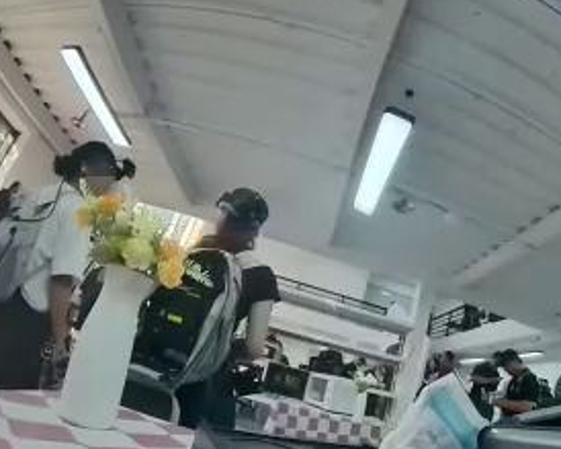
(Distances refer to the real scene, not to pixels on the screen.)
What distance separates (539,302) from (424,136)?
3362mm

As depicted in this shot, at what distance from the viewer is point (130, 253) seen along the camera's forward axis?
48.6 centimetres

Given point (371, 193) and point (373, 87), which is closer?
point (373, 87)

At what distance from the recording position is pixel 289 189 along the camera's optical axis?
3.751 meters

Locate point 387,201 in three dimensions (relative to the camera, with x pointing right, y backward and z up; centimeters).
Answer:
(110.4, -324.0, 27.6)

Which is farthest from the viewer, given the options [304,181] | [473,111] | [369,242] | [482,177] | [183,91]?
[369,242]

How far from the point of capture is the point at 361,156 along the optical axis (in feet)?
9.512

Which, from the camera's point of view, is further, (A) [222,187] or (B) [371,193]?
(A) [222,187]

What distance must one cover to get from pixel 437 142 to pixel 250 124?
5.512ft

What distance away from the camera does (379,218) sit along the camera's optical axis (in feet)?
11.680

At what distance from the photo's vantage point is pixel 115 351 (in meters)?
0.463

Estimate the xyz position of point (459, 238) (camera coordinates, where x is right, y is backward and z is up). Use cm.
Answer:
(201.8, -321.2, -6.9)

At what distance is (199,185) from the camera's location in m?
4.424

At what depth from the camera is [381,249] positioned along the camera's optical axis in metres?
4.128

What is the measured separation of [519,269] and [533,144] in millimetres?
2025

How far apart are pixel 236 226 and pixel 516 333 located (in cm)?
464.3

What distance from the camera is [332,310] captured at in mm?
3750

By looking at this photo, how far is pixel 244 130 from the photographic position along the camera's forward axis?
3227mm

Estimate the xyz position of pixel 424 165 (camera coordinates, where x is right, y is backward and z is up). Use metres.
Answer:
(1.216, -2.618, 0.584)

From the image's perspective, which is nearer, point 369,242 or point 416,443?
point 416,443

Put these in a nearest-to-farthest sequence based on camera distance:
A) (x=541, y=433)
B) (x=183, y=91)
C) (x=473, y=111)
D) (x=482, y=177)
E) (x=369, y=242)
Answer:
1. (x=541, y=433)
2. (x=473, y=111)
3. (x=482, y=177)
4. (x=183, y=91)
5. (x=369, y=242)

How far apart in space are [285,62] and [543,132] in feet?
6.289

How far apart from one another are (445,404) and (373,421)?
2.144 metres
